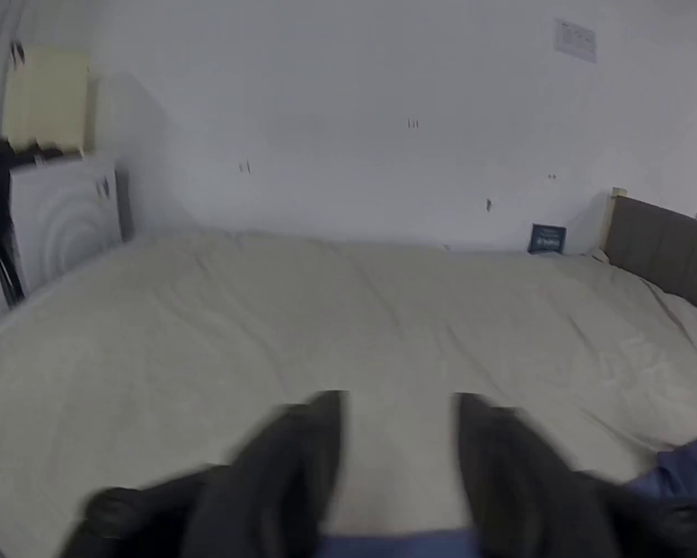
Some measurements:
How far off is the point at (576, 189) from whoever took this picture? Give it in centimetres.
It's roughly 106.2 cm from the lens.
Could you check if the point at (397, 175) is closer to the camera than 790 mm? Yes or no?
No.
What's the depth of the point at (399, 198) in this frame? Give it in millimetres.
1159 mm.
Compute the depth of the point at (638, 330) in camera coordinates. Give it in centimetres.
Its depth is about 54.8 cm.
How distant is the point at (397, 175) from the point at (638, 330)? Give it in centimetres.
It comes to 95.0 cm.
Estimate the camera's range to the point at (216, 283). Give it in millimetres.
Its depth is about 753 mm.
